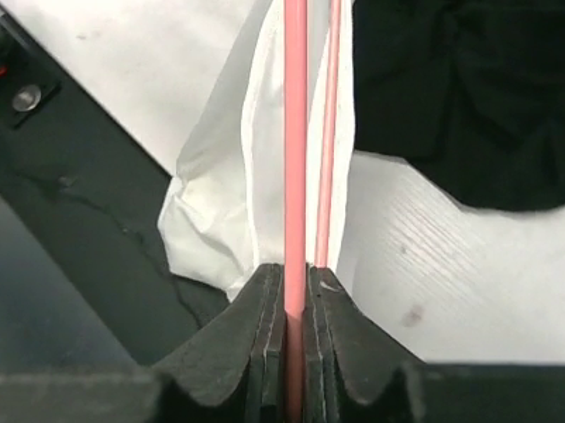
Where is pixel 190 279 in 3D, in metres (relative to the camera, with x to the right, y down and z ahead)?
(-0.081, 0.061, 0.500)

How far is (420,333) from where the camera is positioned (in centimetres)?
44.9

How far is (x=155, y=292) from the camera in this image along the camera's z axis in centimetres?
50.4

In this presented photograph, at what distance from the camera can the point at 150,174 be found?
1.759ft

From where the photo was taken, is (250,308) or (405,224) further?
(405,224)

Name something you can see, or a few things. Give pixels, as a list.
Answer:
- hanger (296, 65)

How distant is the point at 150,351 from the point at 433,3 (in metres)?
0.400

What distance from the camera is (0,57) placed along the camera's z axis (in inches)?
23.13

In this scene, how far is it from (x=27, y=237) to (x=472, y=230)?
417 mm

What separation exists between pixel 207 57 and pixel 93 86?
0.412 feet

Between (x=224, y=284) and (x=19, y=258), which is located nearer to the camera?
(x=224, y=284)

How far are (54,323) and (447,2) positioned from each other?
46.2 cm

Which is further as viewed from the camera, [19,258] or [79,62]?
[79,62]

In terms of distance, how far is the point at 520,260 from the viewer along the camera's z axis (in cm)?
44.6

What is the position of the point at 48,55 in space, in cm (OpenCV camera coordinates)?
(-25.4, -17.0, 60.1)

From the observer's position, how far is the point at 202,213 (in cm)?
44.2

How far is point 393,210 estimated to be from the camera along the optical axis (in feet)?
1.569

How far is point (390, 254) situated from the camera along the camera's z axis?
469mm
